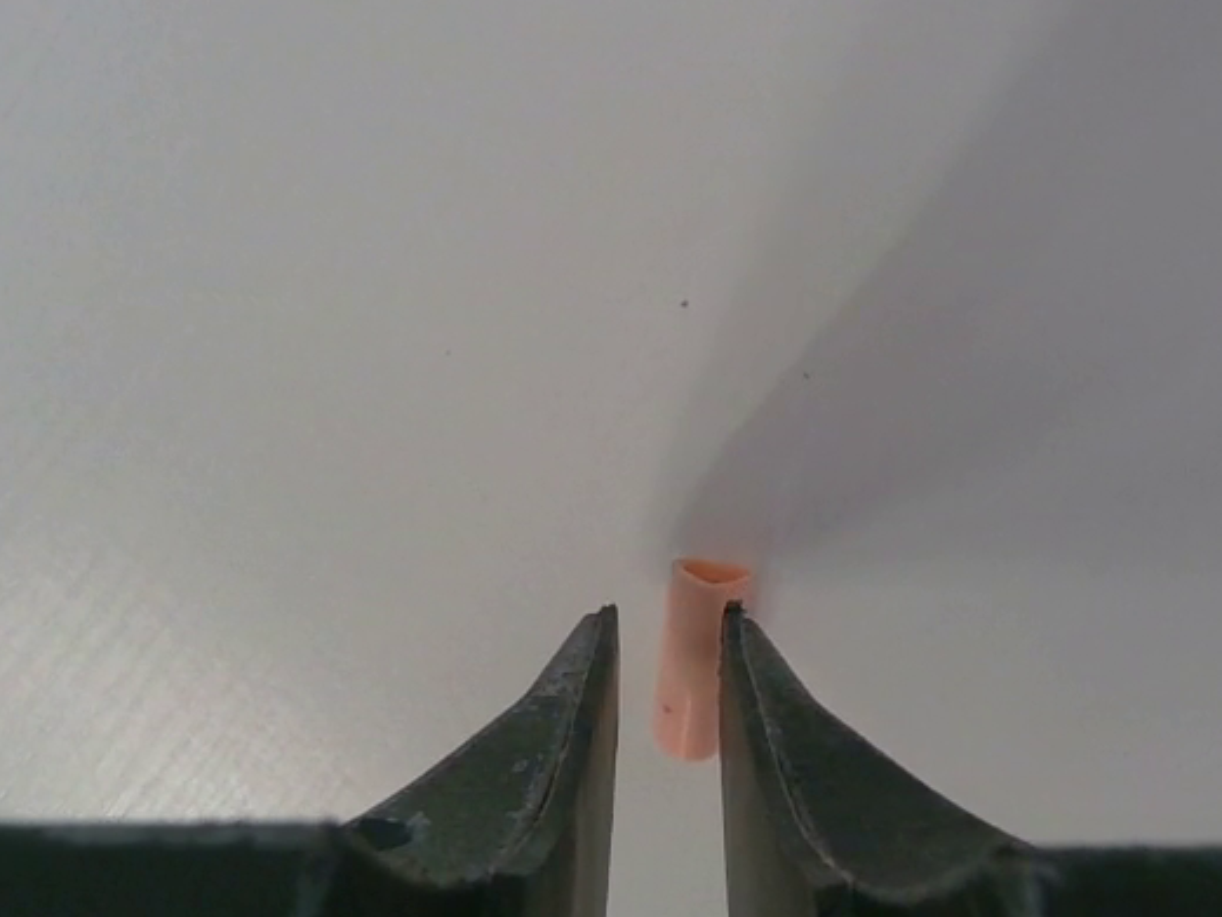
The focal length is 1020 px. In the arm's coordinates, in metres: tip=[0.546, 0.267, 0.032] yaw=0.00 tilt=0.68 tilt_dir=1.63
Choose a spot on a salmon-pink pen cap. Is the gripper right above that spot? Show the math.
Salmon-pink pen cap: at (710, 584)
Where the gripper would land: (673, 602)
Error right in the image ≈ 0.005 m
Error up in the image ≈ 0.004 m
Image right, in the arm's axes = (cos(yaw), sin(yaw)) = (cos(0.00), sin(0.00)) = (1.000, 0.000)
Image up, in the arm's axes = (-sin(yaw), cos(yaw)) = (0.000, 1.000)
Move = error right × image right + error up × image up = 0.005 × (1.000, 0.000) + 0.004 × (0.000, 1.000) = (0.005, 0.004) m
Target = tip + move = (0.546, 0.267) + (0.005, 0.004) = (0.551, 0.271) m
Length of the move = √(0.005² + 0.004²) = 0.006 m
Lined up (within 0.02 m)? 0.006 < 0.02, so yes
